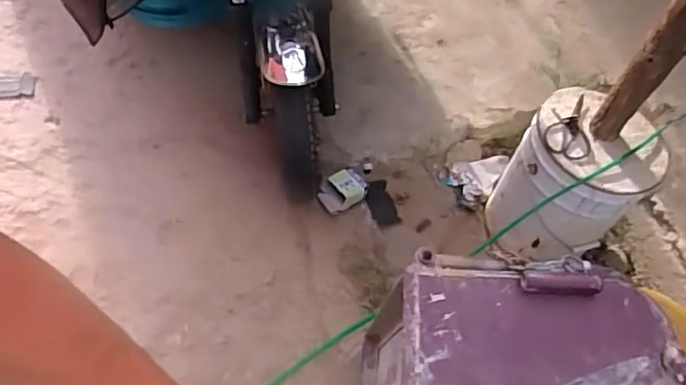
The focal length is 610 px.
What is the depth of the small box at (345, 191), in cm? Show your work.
Edge pixels: (321, 203), (362, 177)
Physical size across the line of sight ≈ 12.8 cm
Size in pixels = √((362 - 321)² + (203 - 177)²) = 49 px
Depth = focal length × physical size / size in pixels = 610 × 12.8 / 49 = 159.3 cm
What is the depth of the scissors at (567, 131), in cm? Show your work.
Edge pixels: (580, 94), (579, 160)
Physical size across the line of sight ≈ 14.3 cm
Size in pixels = √((580 - 579)² + (160 - 94)²) = 66 px
Depth = focal length × physical size / size in pixels = 610 × 14.3 / 66 = 132.2 cm
